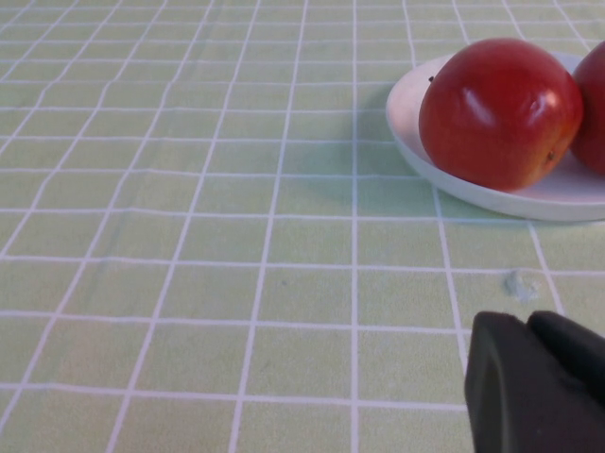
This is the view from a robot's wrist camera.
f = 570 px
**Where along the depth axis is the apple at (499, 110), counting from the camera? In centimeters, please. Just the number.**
28.5

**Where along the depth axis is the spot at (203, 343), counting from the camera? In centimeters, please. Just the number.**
26.5

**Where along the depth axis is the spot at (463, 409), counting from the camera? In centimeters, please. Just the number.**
23.4

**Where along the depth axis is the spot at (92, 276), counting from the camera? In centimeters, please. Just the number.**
30.1

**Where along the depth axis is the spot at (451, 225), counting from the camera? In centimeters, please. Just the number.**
31.8

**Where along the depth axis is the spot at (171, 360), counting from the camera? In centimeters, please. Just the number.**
25.9

